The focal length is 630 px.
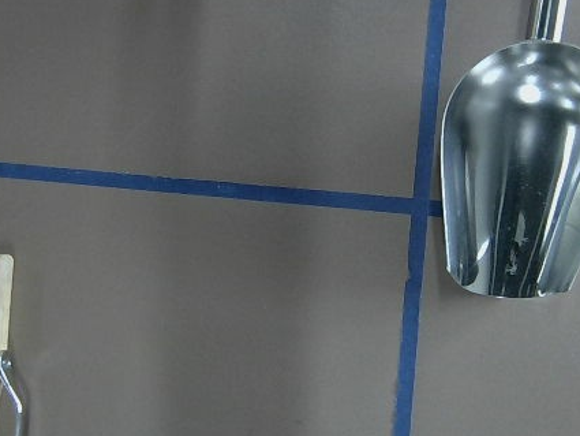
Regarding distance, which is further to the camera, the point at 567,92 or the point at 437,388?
the point at 437,388

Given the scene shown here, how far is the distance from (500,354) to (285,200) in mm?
159

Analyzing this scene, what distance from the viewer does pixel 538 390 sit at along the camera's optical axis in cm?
38.6

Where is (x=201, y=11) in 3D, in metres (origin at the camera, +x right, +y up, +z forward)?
(-0.058, 0.135, 0.405)

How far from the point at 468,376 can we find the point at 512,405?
0.030 m

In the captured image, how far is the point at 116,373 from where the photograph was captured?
407 mm

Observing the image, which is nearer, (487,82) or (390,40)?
(487,82)

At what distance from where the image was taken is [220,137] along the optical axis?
1.324 ft

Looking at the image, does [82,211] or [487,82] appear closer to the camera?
[487,82]

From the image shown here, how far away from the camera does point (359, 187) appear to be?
1.299ft

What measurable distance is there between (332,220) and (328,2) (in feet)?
0.458

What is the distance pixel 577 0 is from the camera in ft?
1.269

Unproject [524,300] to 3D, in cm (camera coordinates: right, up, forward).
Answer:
(14.1, -4.9, 38.7)

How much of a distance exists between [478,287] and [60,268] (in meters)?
0.263

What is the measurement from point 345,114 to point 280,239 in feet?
0.294

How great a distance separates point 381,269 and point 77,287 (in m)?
0.196

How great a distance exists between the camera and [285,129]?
1.313 ft

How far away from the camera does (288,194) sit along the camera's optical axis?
15.73 inches

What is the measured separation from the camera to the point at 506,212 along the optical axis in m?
0.363

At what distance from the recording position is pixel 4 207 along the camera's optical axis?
0.415 meters

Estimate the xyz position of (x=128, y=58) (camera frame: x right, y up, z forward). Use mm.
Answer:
(-106, 106, 409)
